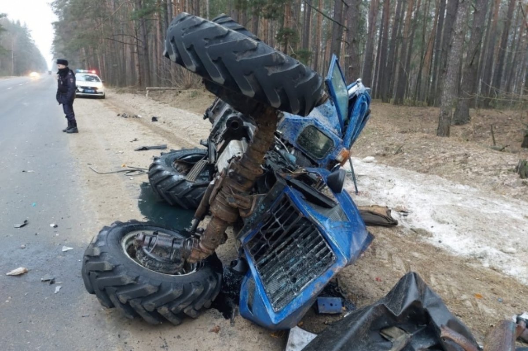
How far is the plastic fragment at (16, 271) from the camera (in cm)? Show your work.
Edge pixels: (7, 275), (26, 268)
Real span: about 19.0 cm
Apparent span = sqrt((26 - 7)^2 + (275 - 268)^2) = 20 px
Focal length: about 370 px
Depth = focal length * real span / apparent span = 370 * 19.0 / 20 = 351.5 cm
